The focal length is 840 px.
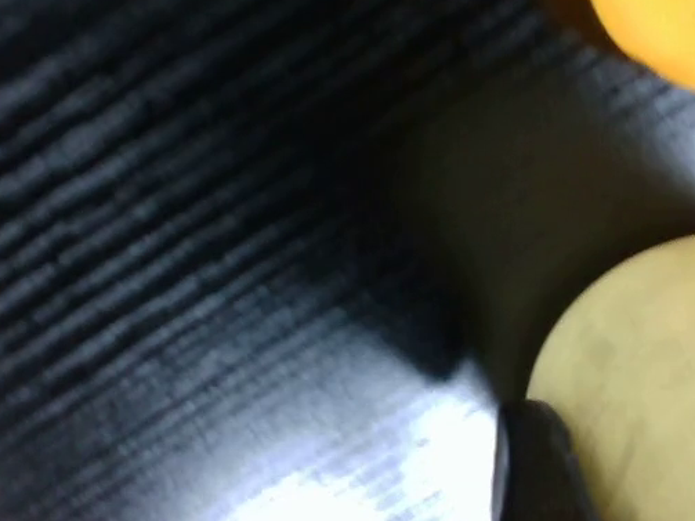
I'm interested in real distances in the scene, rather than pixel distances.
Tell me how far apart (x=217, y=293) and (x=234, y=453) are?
27 millimetres

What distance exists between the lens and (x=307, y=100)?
11.9cm

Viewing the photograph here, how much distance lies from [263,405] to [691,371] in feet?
0.210

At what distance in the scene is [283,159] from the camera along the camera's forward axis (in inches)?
4.77

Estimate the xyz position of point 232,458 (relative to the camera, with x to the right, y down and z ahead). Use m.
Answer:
(-0.018, 0.031, 0.133)

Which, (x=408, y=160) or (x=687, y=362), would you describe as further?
(x=408, y=160)

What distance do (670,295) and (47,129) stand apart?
3.42 inches

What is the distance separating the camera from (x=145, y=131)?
0.118 meters

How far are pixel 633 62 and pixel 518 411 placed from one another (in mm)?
55

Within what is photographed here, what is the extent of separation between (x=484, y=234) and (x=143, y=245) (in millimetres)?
51

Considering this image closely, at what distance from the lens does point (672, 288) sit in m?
0.112

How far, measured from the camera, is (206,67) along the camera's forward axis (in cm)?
11.7

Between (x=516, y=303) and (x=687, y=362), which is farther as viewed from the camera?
(x=516, y=303)

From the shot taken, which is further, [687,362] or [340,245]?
[340,245]

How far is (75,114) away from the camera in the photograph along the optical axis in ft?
0.382

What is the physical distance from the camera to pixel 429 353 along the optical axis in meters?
0.133

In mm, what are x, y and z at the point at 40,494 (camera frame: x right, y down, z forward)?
(-47, 36, 131)

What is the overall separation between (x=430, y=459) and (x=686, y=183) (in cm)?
6.0

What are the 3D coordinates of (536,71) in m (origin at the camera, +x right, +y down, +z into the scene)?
(0.028, -0.028, 0.123)

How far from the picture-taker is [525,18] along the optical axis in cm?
12.1

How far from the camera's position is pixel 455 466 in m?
0.139
